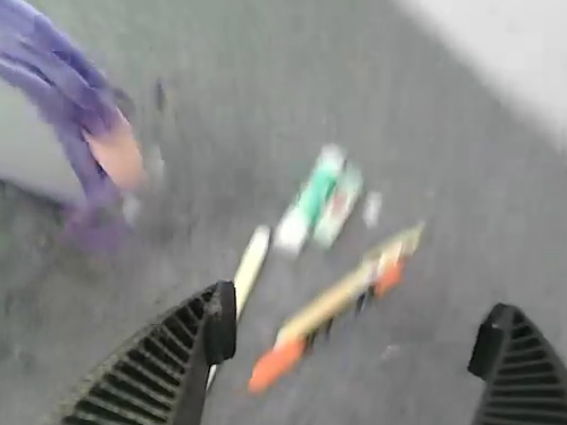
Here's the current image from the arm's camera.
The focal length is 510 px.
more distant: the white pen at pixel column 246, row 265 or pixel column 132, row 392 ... The white pen at pixel column 246, row 265.
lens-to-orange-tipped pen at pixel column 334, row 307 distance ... 36 centimetres.
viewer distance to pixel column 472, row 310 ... 39 centimetres.
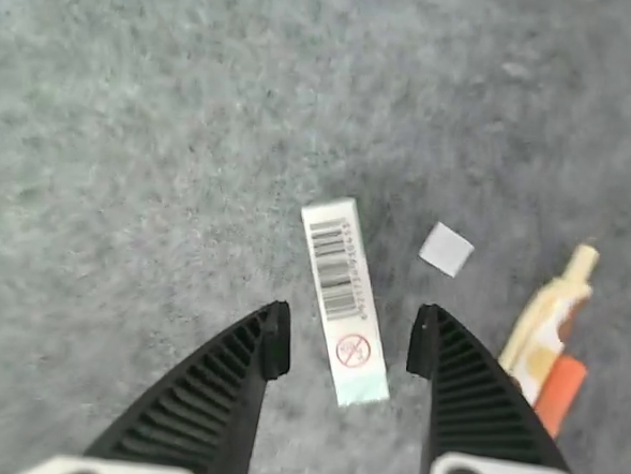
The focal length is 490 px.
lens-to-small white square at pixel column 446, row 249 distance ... 15 centimetres.
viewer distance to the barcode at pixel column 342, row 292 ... 14 centimetres.
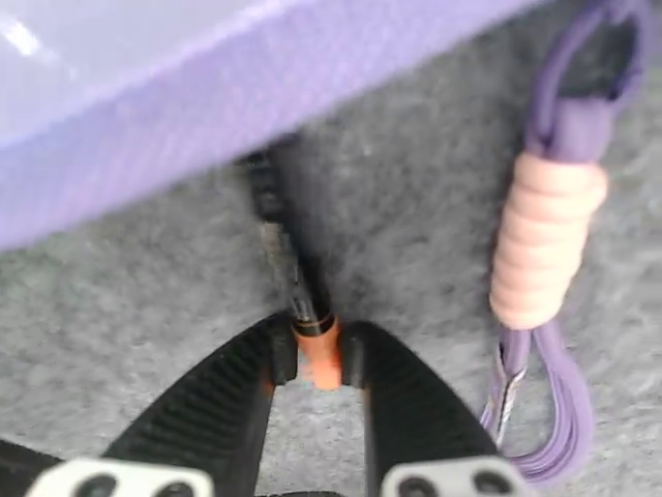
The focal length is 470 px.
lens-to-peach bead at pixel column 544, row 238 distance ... 10 centimetres.
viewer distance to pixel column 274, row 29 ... 8 centimetres.
